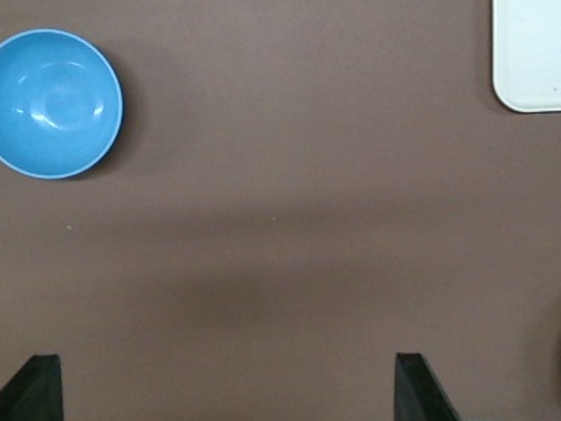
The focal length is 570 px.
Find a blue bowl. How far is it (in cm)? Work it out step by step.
Pixel: (45, 91)
Endpoints: (47, 29), (47, 178)
Size in the image = 178 - 29 = 149 px
Physical size ~ 13.5 cm
Depth = focal length * physical size / size in the image = 570 * 13.5 / 149 = 51.6 cm
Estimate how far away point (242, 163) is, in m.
0.562
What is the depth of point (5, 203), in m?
0.563
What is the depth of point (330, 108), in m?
0.558
